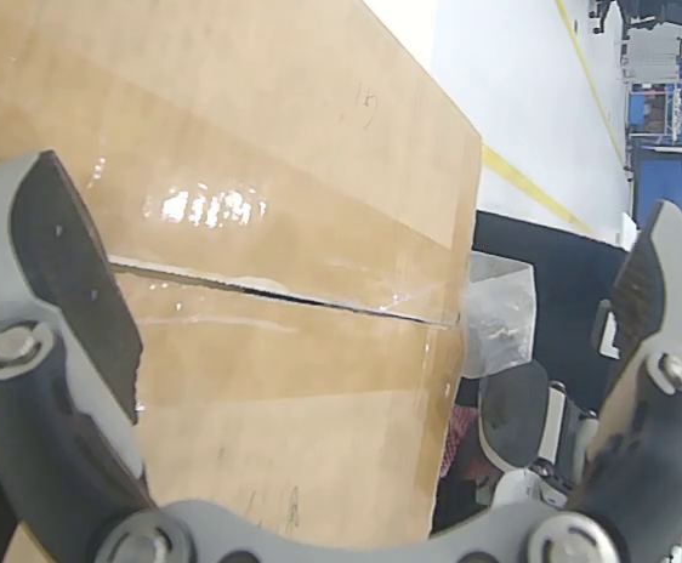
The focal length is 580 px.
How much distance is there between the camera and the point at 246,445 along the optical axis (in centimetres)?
19.4

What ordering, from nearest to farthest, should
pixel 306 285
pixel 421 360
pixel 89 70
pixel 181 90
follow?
pixel 89 70
pixel 181 90
pixel 306 285
pixel 421 360

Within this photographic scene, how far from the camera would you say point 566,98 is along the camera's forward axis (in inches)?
175.63

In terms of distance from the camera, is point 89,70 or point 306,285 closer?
point 89,70

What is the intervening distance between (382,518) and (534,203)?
386.3cm

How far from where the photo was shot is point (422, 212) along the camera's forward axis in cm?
28.3

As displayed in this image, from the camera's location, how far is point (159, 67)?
139 millimetres

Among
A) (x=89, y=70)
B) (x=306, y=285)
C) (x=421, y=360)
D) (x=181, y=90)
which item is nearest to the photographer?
(x=89, y=70)

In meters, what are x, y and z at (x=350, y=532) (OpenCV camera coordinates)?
(0.004, 0.104, 0.263)

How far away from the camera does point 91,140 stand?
12.8 centimetres

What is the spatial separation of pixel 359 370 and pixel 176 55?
0.490 feet

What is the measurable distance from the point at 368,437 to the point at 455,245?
0.118 meters

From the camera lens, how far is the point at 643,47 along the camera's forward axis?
6.849 metres

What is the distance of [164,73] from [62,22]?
0.029 metres

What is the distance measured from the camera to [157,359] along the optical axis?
153 millimetres

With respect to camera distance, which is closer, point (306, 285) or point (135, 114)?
point (135, 114)

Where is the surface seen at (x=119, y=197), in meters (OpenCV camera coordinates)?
(-0.052, -0.020, 0.137)

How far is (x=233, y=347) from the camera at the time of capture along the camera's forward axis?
0.181 meters

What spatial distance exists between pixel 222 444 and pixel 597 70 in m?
6.410

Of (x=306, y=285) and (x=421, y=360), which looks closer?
(x=306, y=285)

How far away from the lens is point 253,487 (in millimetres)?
201

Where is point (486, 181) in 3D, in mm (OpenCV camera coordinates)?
(732, -501, 2876)

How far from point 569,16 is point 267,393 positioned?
5.045 metres
